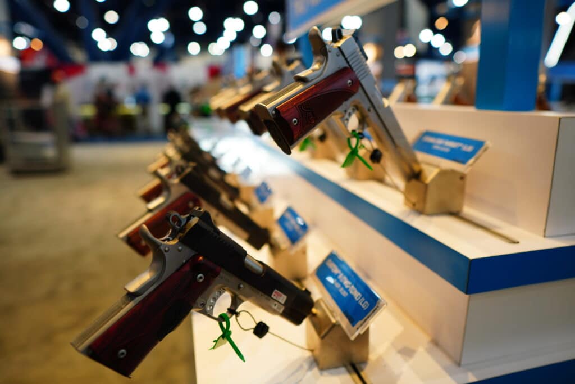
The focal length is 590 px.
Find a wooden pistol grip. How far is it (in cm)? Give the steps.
Position in the image: (312, 107)
Edge pixels: (273, 137), (355, 73)
Size in pixels = sqrt((355 - 273)^2 + (137 - 73)^2) = 104 px
True size: about 8.7 cm
Distance = focal length * true size / size in pixels = 590 * 8.7 / 104 = 49.4 cm
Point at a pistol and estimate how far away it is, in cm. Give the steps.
Position in the image: (185, 291)
Edge pixels: (71, 343), (261, 262)
Size in pixels = sqrt((261 - 71)^2 + (343 - 262)^2) = 207 px
True size: about 16.2 cm
Distance = focal length * true size / size in pixels = 590 * 16.2 / 207 = 46.2 cm
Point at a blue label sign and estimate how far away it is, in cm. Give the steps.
Position in the image: (346, 289)
Edge pixels: (324, 260), (367, 315)
Size in pixels = sqrt((367 - 324)^2 + (315 - 260)^2) = 70 px
True size: about 6.5 cm
Distance = focal length * true size / size in pixels = 590 * 6.5 / 70 = 54.8 cm
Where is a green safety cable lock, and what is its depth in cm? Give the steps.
Position in the image: (226, 337)
Edge pixels: (218, 316), (244, 362)
Size in pixels = sqrt((244 - 218)^2 + (362 - 316)^2) = 53 px
True size: about 4.4 cm
Distance = focal length * true size / size in pixels = 590 * 4.4 / 53 = 49.0 cm
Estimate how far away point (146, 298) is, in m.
0.444
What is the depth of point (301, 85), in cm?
49.4
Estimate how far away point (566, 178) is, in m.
0.554
